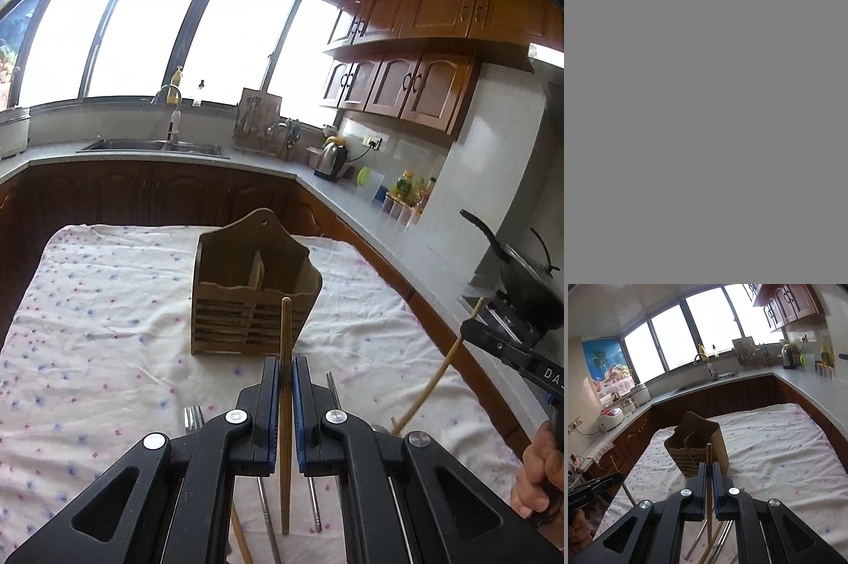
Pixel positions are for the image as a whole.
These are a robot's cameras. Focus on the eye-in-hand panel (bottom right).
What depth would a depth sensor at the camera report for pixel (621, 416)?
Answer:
129.3 cm
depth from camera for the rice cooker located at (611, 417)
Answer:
114.9 cm
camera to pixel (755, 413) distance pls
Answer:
59.6 cm
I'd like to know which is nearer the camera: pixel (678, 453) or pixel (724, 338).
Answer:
Pixel (678, 453)
